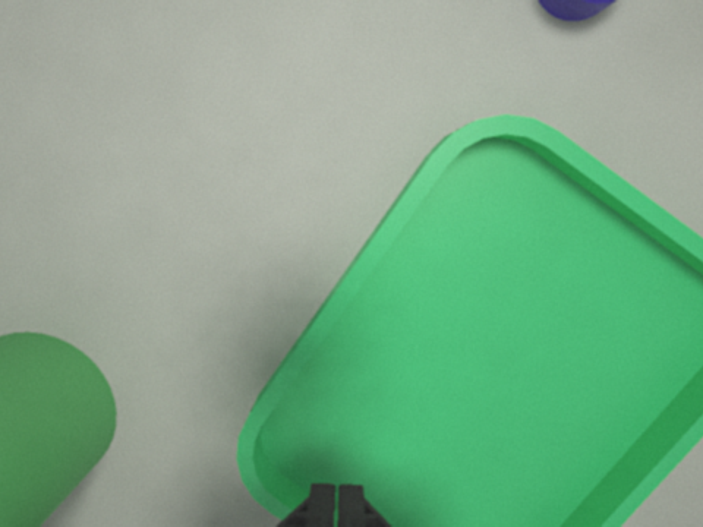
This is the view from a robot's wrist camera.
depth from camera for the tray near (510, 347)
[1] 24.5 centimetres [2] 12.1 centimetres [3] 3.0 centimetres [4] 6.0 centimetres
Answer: [1] 24.5 centimetres
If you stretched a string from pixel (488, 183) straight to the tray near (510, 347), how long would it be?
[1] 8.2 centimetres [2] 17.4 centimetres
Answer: [1] 8.2 centimetres
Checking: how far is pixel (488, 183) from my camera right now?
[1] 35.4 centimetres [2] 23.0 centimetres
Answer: [2] 23.0 centimetres
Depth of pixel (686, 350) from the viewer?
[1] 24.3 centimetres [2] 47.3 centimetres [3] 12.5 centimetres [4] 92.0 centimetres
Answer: [1] 24.3 centimetres
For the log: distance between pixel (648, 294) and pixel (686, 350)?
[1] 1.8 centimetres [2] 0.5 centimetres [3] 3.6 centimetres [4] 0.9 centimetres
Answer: [3] 3.6 centimetres
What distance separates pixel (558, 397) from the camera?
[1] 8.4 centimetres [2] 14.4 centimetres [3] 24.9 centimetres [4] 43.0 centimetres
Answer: [3] 24.9 centimetres
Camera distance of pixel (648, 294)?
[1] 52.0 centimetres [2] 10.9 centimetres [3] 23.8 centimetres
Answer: [3] 23.8 centimetres
